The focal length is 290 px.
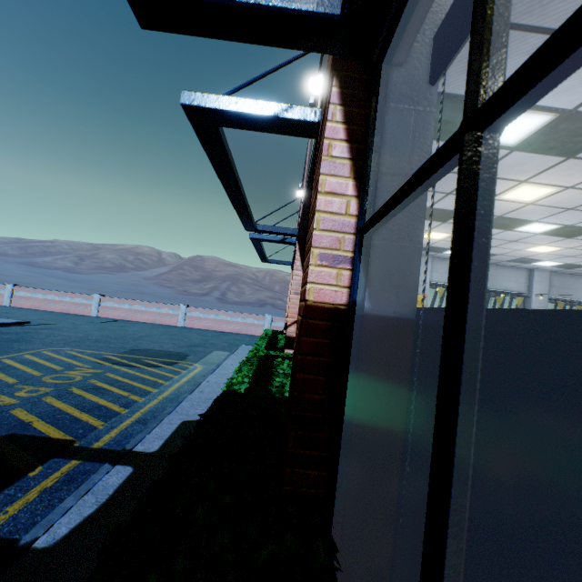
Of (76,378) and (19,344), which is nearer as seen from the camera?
(76,378)

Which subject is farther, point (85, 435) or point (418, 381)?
point (85, 435)

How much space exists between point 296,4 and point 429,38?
93 centimetres

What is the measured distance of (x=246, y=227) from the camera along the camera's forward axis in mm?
6609

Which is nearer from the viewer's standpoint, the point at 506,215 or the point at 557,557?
the point at 557,557

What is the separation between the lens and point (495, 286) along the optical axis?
1250 centimetres

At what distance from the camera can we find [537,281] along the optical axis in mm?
12305

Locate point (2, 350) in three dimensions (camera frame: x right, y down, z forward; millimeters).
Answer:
(-8573, 1769, 8641)

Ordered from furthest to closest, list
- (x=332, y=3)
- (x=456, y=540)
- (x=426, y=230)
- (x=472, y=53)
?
(x=426, y=230) > (x=332, y=3) > (x=472, y=53) > (x=456, y=540)

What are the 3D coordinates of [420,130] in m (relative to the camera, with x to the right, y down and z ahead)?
(0.84, -1.04, 1.88)

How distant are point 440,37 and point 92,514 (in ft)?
15.3

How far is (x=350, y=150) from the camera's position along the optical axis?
6.12ft

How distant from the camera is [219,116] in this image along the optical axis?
2666 millimetres

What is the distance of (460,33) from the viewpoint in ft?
4.62

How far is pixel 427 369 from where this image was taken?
1.61 metres

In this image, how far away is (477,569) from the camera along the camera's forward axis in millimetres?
1079

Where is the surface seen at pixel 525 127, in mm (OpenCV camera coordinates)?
(3197, -2228, 3973)

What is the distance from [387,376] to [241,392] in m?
2.21

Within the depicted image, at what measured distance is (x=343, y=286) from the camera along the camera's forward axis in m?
1.82

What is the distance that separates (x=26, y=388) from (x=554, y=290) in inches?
714

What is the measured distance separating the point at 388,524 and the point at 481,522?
2.86ft

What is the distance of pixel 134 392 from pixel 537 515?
23.7 feet

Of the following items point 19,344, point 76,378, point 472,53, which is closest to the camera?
point 472,53
